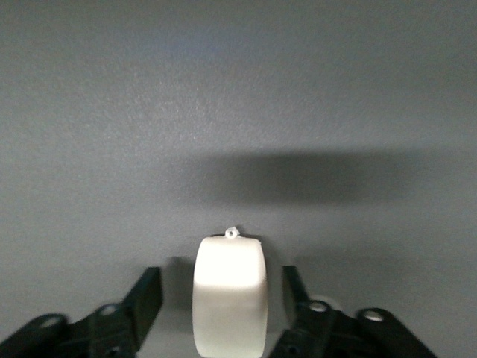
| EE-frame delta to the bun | right: 0.01 m; up: 0.01 m; back: 0.03 m |
